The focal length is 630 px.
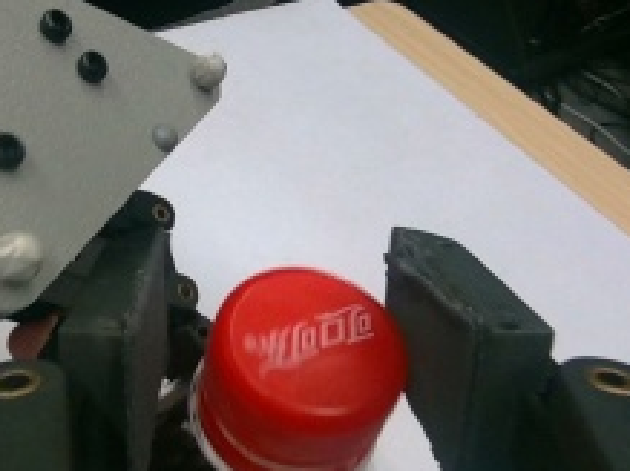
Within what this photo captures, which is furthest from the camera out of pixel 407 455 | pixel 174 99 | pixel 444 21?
pixel 444 21

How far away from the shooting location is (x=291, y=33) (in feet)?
1.78

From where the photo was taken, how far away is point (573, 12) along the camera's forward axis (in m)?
1.84

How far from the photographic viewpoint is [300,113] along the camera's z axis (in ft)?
1.55

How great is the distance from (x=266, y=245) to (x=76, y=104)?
0.31m

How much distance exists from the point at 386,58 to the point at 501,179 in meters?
0.15

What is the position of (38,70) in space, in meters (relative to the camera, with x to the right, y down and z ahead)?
(-0.032, -0.019, 0.068)

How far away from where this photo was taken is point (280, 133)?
45.2 centimetres

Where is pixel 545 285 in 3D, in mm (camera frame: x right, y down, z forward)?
(140, 31, 412)

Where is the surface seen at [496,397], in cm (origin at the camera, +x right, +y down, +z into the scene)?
(2.6, 2.4, 9.6)

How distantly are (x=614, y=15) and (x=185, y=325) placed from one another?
6.639 ft

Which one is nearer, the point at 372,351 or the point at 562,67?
the point at 372,351

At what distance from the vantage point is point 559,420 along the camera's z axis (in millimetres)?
88

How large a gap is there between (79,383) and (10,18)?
0.05m

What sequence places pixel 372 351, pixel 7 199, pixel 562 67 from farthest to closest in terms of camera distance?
pixel 562 67
pixel 372 351
pixel 7 199

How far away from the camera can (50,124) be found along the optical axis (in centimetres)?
6.7

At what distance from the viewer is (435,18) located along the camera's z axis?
1.60 metres

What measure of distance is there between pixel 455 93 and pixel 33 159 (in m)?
0.54

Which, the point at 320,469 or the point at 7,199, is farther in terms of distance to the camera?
the point at 320,469

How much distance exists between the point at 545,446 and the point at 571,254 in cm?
36.9

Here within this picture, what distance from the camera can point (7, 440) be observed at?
0.07 metres

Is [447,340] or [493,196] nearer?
[447,340]

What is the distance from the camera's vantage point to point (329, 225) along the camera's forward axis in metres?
0.40
